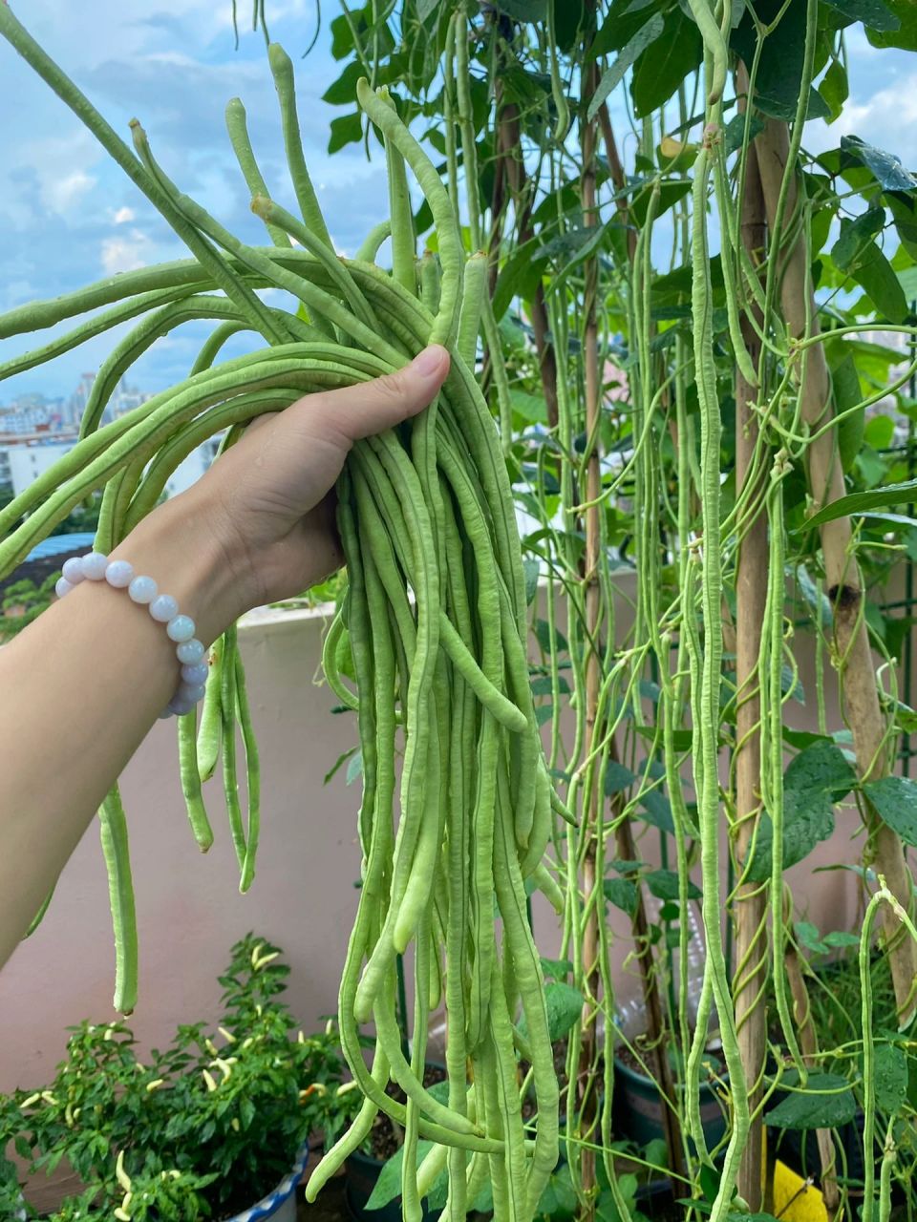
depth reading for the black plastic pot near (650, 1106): 7.2 feet
